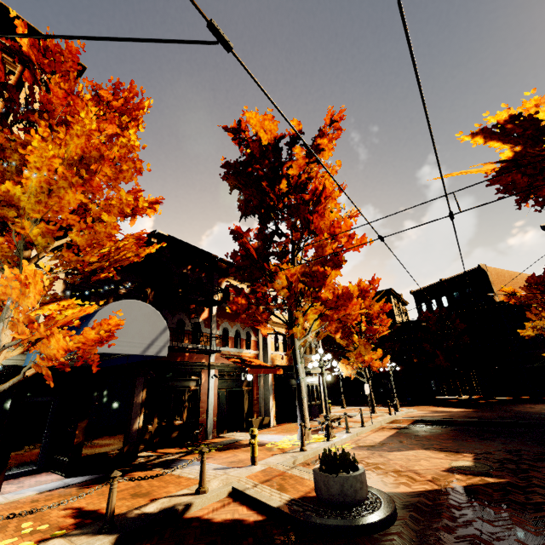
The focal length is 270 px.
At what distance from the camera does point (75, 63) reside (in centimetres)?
581

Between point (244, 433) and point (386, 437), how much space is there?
665cm

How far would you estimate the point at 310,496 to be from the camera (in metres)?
5.70

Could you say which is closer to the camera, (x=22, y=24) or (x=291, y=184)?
(x=22, y=24)

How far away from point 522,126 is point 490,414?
58.2 feet

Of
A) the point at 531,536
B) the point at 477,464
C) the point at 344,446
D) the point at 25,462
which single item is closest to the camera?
the point at 531,536

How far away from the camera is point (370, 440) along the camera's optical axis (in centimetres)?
1140

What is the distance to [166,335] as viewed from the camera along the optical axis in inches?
278

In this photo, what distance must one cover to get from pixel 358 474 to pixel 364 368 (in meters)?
16.6

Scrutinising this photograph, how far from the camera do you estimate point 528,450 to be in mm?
8766

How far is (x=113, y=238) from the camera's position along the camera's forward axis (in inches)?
274

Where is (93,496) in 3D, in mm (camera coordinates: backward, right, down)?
(-6281, -4132, 5172)

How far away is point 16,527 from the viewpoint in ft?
16.4

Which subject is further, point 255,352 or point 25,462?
point 255,352

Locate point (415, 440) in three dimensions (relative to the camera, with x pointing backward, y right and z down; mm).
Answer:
(-11000, 5758, 6789)

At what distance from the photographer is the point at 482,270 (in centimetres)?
3247

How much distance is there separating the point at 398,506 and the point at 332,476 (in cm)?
156

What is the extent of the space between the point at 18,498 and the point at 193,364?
23.8 feet

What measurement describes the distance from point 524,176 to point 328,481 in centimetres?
1031

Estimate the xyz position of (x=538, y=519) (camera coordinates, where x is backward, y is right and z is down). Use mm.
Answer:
(-4637, 4528, 4195)

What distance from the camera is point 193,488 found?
6.43 m

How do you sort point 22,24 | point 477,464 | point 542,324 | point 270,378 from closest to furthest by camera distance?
point 22,24 → point 477,464 → point 270,378 → point 542,324

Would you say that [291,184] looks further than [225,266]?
No
